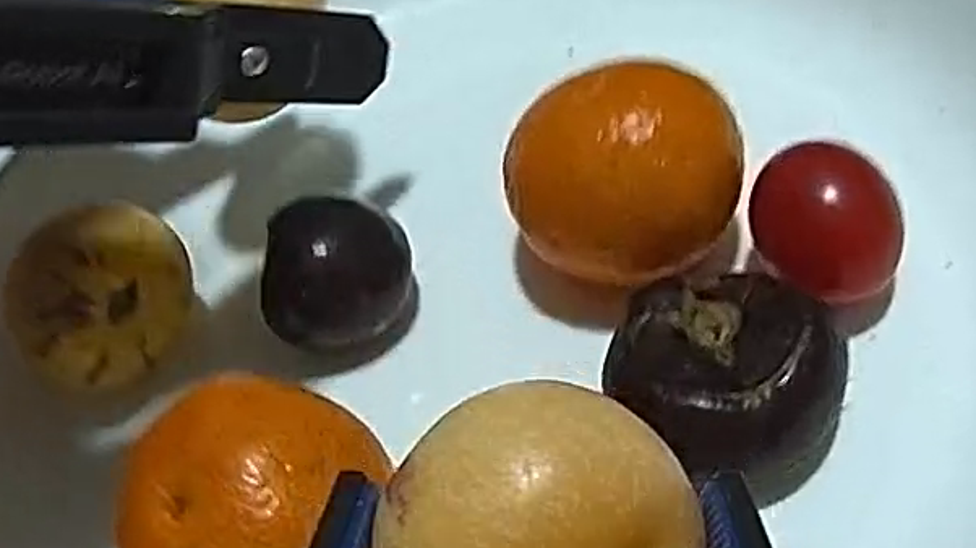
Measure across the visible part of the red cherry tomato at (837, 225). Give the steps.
Real size ~ 3.0 cm
Edge pixels: (755, 182), (900, 258)
Size in pixels = sqrt((900 - 755)**2 + (258 - 182)**2) = 164 px
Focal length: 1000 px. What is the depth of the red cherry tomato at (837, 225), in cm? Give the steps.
Distance from the camera = focal length * real size / size in pixels = 1000 * 3.0 / 164 = 18.3 cm
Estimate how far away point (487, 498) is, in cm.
10.5
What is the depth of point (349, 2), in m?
0.273
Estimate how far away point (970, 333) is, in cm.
17.4
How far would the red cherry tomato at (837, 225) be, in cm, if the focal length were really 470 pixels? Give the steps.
Distance from the camera = focal length * real size / size in pixels = 470 * 3.0 / 164 = 8.6 cm
